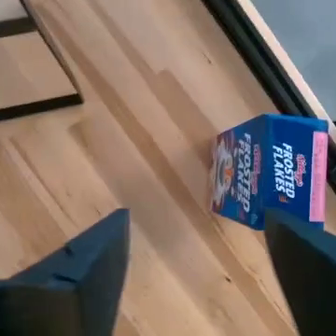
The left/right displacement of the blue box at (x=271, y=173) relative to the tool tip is 47 mm to the right.
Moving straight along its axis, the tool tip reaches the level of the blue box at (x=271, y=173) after 72 mm.
